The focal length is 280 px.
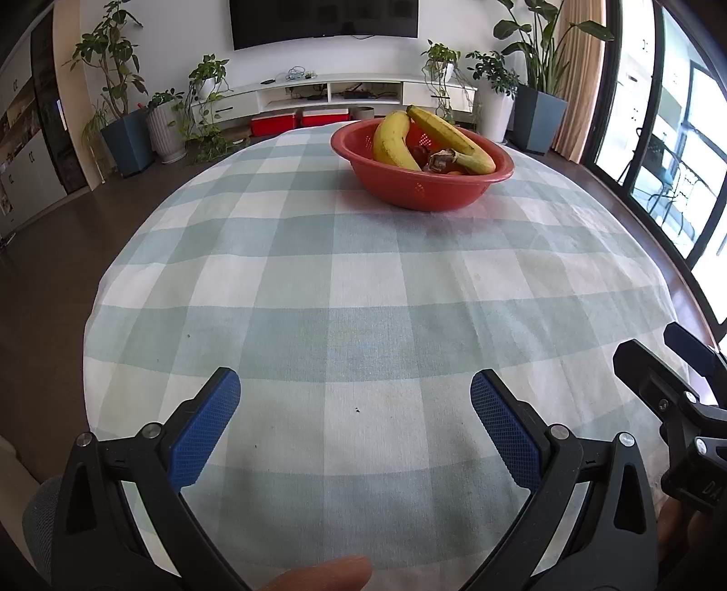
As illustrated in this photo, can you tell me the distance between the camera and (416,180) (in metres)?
0.218

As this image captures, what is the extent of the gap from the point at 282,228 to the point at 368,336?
137 millimetres

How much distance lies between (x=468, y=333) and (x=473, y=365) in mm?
23

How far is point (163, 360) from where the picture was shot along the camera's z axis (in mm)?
159

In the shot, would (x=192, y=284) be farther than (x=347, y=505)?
Yes

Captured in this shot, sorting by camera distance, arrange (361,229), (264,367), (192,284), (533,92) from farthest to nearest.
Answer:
(533,92)
(361,229)
(192,284)
(264,367)

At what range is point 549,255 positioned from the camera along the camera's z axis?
22.5 cm

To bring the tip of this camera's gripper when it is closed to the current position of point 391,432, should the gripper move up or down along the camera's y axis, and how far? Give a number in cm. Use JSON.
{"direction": "down", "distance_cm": 4.0}

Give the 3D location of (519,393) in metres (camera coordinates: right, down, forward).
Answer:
(0.102, 0.063, 0.142)

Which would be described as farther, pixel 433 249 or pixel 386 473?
pixel 433 249

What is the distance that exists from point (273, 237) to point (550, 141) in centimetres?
248.1

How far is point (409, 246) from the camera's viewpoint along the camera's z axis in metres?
0.231

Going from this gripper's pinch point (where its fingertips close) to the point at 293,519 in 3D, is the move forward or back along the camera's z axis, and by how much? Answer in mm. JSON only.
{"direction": "back", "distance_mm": 29}

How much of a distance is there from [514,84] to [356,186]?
2071mm

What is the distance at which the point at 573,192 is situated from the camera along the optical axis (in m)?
0.329

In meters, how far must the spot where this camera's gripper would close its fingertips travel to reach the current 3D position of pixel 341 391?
0.030

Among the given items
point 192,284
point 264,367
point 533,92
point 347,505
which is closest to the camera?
point 347,505

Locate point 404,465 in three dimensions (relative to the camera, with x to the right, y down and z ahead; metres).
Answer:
(0.026, 0.089, 0.121)

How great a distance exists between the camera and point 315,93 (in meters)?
1.739

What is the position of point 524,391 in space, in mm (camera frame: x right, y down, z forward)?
(106, 62, 143)

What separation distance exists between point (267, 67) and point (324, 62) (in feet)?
1.418

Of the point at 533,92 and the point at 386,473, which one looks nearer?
the point at 386,473

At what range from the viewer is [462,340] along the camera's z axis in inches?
6.68

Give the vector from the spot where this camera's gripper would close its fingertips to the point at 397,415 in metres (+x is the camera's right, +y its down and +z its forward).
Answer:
(0.024, 0.032, 0.010)

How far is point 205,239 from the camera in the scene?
24.3 centimetres

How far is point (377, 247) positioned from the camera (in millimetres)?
229

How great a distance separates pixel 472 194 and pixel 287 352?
0.211 m
